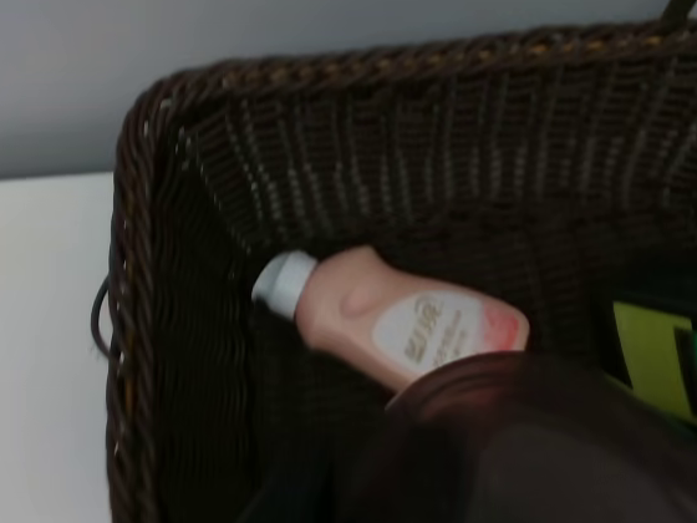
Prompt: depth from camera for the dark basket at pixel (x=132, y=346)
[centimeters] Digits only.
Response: 26.8

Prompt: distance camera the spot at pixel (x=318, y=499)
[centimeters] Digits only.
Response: 9.4

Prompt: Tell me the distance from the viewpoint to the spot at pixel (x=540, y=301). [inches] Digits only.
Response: 13.5

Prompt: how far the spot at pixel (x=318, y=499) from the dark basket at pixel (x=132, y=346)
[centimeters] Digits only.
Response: 18.8

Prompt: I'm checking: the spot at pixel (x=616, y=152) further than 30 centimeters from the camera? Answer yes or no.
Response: yes

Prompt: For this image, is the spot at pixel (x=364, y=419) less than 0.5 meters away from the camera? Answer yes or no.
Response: yes

